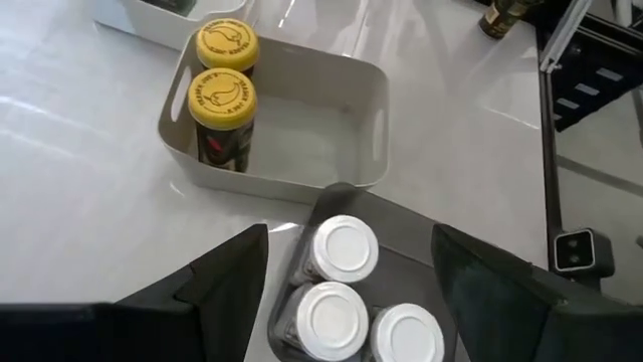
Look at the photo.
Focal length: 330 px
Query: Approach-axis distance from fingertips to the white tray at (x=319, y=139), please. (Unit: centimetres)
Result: 27.1
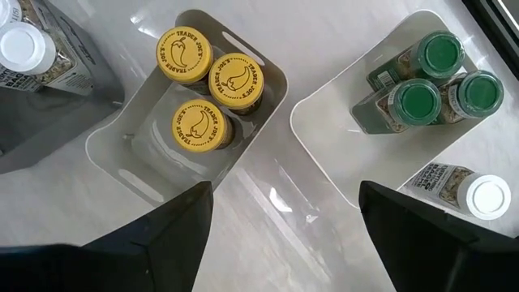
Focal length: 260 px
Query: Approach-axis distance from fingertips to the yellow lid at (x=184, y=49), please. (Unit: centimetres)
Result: 15.7
